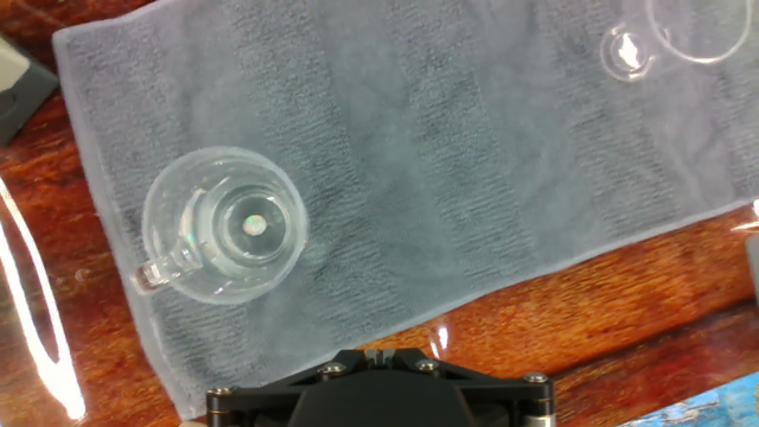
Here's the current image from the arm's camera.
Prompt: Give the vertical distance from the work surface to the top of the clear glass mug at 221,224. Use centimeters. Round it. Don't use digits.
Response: thirteen centimetres

